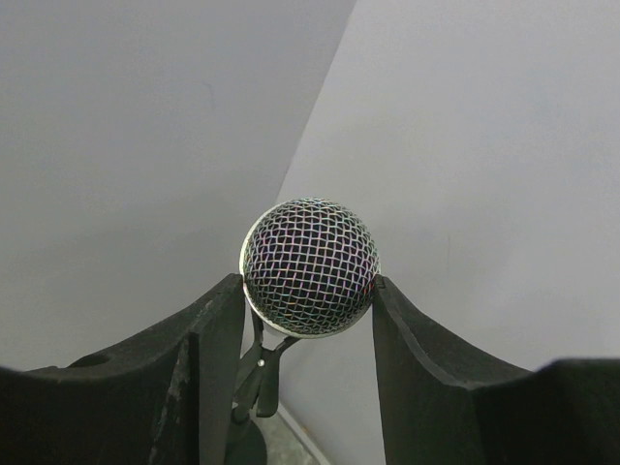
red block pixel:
No red block in this image
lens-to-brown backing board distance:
Not in the image
the spot at pixel column 504, row 131 depth estimate:
11.5 inches
the spot at pixel column 119, row 182 camera distance:
12.1 inches
the microphone depth (from camera):
5.6 inches
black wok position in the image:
No black wok visible
